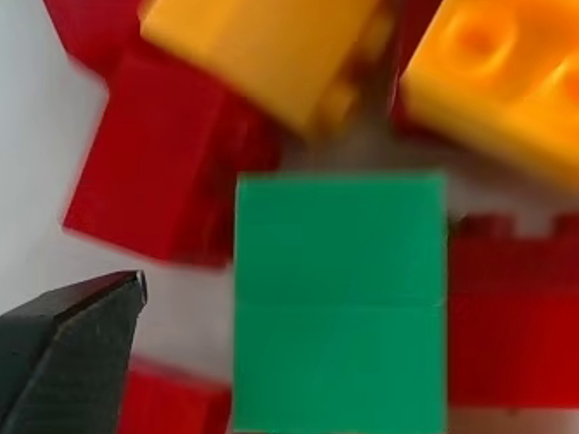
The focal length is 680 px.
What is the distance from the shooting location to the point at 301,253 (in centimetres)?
10.0

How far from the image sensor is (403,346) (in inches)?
3.73

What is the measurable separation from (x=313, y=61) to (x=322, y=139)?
1.8 cm

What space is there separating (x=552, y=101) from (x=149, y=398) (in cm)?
7.6

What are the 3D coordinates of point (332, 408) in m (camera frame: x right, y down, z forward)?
(0.006, 0.027, 0.095)

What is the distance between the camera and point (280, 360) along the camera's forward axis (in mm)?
99

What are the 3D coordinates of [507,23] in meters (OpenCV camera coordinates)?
(0.029, -0.026, 0.090)

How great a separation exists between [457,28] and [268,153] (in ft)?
0.14

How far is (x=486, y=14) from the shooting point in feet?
0.30

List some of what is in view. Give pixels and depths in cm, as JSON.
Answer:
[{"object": "green block", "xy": [337, 303], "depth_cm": 9.8}]

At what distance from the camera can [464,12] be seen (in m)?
0.09

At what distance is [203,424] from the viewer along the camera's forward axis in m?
0.11

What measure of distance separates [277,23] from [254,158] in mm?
23

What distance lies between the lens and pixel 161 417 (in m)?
0.11

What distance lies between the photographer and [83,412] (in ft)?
0.27
